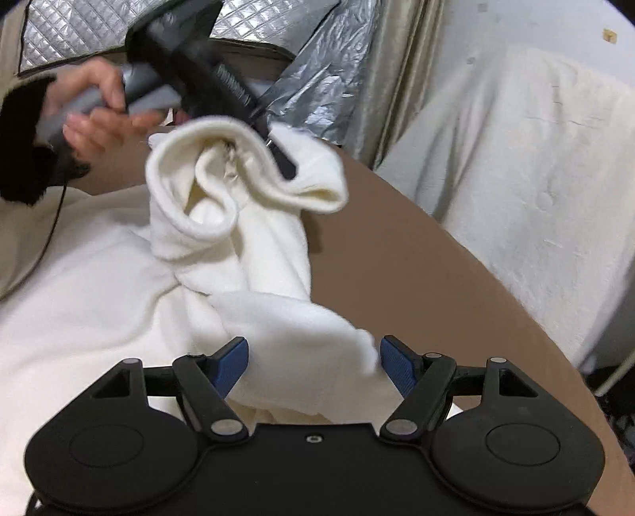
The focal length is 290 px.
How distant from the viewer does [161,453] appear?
1.77 inches

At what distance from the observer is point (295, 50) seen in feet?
3.336

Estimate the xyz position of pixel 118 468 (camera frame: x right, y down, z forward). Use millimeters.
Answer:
(-35, 36, 38)

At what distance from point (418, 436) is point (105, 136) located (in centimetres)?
26.0

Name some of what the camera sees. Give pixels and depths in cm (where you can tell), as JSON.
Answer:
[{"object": "table", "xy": [417, 270], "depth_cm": 34.9}, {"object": "garment", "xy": [118, 286]}]

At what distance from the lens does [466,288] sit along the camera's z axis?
0.343 meters

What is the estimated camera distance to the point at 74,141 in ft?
0.523

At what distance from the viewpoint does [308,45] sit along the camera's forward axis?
39.77 inches

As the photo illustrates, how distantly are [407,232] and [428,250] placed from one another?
0.048 metres

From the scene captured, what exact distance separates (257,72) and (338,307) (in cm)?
123.7

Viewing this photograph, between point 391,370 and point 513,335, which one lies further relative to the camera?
point 513,335

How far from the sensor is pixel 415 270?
1.150 feet

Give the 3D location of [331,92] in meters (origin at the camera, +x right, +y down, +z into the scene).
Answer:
(0.092, -0.836, 1.184)

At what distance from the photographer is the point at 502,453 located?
4.2cm

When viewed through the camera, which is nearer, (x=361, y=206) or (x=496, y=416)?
(x=496, y=416)

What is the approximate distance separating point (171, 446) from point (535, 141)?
830 mm

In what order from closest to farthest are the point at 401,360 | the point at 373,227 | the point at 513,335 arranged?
the point at 401,360 < the point at 513,335 < the point at 373,227

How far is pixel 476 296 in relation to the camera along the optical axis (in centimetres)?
33.3
